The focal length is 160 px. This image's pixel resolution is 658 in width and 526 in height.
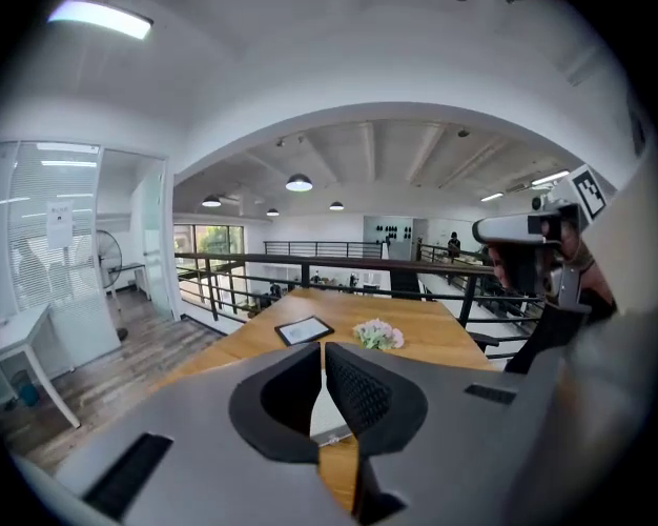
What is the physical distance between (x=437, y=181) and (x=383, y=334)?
23.624 feet

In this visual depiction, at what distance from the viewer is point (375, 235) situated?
727.1 cm

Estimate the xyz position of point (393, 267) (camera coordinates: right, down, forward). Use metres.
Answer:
(0.449, 0.032, 1.059)

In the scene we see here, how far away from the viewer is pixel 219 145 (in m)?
1.263

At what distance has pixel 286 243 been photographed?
24.508 ft

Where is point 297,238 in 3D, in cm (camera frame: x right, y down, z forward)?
(-146.2, -117.3, 733.5)

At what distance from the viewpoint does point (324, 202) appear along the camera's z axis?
6.660 m

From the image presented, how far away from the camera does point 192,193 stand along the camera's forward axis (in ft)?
11.683

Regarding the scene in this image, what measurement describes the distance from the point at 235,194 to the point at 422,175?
6686 millimetres

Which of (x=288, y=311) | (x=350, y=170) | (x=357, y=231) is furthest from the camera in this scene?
(x=357, y=231)

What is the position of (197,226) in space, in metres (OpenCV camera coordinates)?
(-4.827, -1.354, 4.712)

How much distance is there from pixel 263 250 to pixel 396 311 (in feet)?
25.983

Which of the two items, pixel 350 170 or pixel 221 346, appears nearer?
pixel 221 346

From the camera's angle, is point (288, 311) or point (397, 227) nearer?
point (288, 311)

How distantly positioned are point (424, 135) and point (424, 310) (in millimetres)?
4400

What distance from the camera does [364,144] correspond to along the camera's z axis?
3.645 metres

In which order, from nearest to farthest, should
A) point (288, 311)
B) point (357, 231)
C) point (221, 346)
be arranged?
point (221, 346), point (288, 311), point (357, 231)

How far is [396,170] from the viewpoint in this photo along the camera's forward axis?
5099 millimetres

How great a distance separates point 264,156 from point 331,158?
1.990 meters

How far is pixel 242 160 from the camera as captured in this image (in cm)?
361.7

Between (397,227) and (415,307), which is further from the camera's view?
(397,227)

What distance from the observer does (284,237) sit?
291.36 inches

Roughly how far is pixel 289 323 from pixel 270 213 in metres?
6.543
